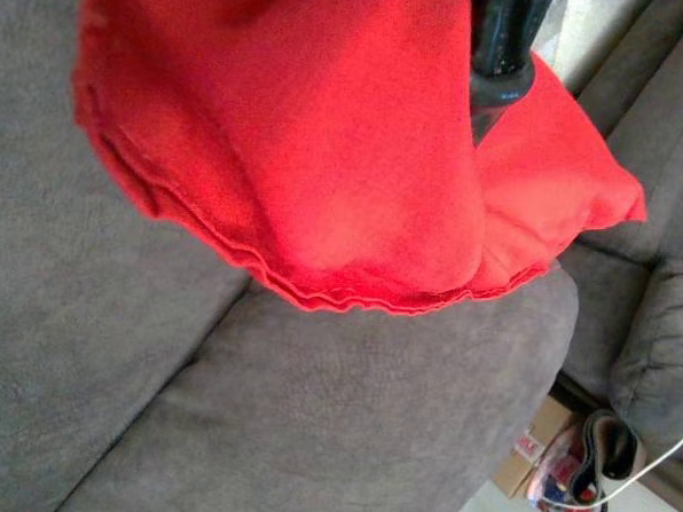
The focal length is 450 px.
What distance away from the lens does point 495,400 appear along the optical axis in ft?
1.124

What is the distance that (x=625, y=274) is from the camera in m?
0.853

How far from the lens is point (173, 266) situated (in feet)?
0.952

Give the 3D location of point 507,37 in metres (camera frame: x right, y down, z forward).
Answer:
(0.022, -0.029, 0.059)

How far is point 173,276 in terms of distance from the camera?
0.963ft

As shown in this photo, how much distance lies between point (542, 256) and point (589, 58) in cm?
126.0

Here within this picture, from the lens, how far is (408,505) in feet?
1.112

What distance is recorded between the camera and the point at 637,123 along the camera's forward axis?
0.910m

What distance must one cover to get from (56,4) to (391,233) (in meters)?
0.225

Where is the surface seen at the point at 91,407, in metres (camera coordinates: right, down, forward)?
(-0.166, 0.100, 0.302)

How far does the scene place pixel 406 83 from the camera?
0.201ft

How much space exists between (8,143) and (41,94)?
0.028 meters

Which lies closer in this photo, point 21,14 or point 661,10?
point 21,14

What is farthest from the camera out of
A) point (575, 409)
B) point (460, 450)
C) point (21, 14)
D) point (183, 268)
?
point (575, 409)

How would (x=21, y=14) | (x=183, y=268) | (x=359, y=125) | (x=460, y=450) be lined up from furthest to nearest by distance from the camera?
(x=460, y=450), (x=183, y=268), (x=21, y=14), (x=359, y=125)

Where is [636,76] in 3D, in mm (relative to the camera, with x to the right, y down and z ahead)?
(649, -395, 976)

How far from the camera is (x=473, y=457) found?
356mm

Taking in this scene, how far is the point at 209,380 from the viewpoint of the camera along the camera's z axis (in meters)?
0.318

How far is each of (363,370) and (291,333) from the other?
0.177ft

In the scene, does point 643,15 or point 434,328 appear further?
point 643,15

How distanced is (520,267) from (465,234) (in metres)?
0.061

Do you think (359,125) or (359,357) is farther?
(359,357)

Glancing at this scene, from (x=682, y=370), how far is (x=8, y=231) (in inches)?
36.73
